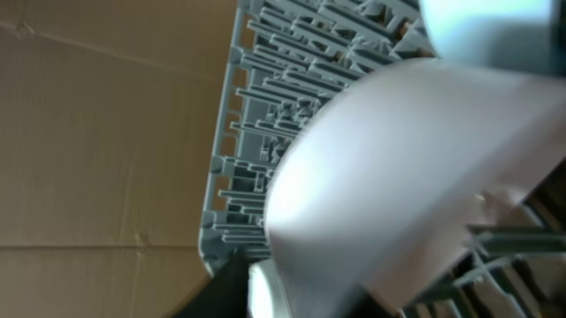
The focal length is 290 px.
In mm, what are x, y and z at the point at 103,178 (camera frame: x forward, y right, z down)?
(556, -356, 38)

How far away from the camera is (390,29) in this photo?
285 millimetres

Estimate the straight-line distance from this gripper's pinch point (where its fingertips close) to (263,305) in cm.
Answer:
17.9

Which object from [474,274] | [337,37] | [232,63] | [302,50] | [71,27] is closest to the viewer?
[474,274]

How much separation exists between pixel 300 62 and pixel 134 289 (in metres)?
0.560

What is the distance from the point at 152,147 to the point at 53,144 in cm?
16.6

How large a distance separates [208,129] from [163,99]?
11.1 centimetres

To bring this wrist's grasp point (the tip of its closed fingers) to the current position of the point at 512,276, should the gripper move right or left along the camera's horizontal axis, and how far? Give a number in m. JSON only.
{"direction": "right", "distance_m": 0.141}

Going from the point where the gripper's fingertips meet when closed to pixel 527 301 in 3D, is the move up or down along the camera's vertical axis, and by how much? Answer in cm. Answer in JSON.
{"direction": "down", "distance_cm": 5.0}

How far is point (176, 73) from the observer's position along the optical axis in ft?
2.009

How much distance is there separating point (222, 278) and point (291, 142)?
0.362m

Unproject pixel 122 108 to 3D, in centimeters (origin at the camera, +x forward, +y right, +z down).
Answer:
(56.7, -32.4, -10.2)

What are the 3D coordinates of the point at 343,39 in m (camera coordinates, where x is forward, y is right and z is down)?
(0.326, 0.066, -0.137)

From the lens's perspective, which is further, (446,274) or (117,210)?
(117,210)

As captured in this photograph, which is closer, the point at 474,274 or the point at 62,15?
the point at 474,274

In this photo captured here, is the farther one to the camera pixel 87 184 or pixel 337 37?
pixel 87 184

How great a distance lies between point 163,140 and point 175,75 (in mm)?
140

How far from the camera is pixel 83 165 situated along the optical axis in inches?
21.28

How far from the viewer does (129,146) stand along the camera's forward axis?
0.576 m

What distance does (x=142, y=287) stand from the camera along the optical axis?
1.971 ft

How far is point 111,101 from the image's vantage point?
0.558m

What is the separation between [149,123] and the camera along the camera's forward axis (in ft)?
1.941

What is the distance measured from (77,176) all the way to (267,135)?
1.216 feet

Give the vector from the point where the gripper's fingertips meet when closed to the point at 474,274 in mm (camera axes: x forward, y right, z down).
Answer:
(95, 127, 43)

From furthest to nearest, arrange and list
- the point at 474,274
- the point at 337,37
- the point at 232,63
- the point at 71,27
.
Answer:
the point at 71,27, the point at 232,63, the point at 337,37, the point at 474,274

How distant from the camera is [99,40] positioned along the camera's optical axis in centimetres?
54.4

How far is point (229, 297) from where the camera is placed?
64 millimetres
